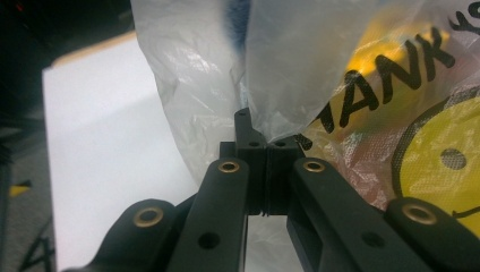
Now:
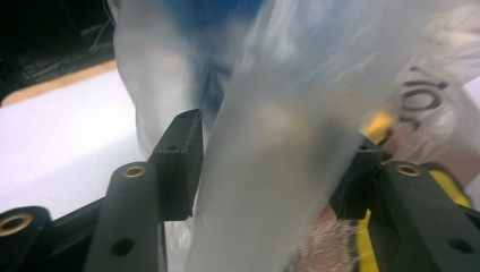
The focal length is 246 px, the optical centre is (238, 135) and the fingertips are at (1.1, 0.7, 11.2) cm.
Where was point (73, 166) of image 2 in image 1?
[112, 115]
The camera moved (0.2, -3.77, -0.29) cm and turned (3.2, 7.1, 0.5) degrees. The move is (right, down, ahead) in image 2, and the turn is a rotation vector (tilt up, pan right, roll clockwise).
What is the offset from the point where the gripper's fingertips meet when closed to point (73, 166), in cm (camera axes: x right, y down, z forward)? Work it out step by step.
Match in image 1: (112, 115)
Lens distortion: small
Without the rotation = (112, 115) rotated by (-3.2, -7.1, -0.5) degrees = (71, 129)
Parallax in y = 129 - 166 = -37 px
Pixels from centre = 129 - 135 = -6 px
Depth = (focal length × move down - pixels from centre × move ahead) / parallax = (246 × (-3.77) - (-6) × (-0.29)) / (-37) = (-927.42 - 1.74) / (-37) = -929.16 / (-37) = 25.1 cm
Right of the camera ≈ -17.1 cm
Down from the camera ≈ 3.1 cm
From the fingertips = (right, down, depth) - fingertips = (-17.1, 3.1, 25.1) - (1.1, 0.7, 11.2) = (-18.2, 2.4, 13.9) cm
Between the fingers? no
